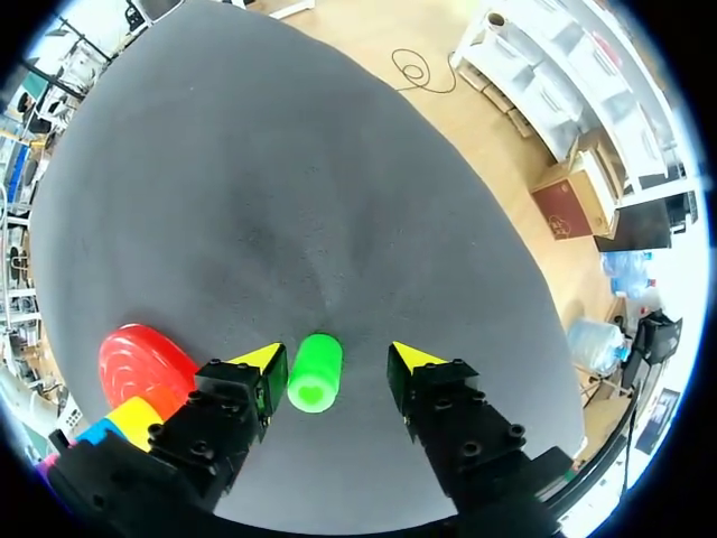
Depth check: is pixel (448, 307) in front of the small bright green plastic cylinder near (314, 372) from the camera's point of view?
no
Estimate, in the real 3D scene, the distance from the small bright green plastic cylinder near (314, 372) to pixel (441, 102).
1225mm
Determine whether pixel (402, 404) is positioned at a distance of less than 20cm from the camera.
yes
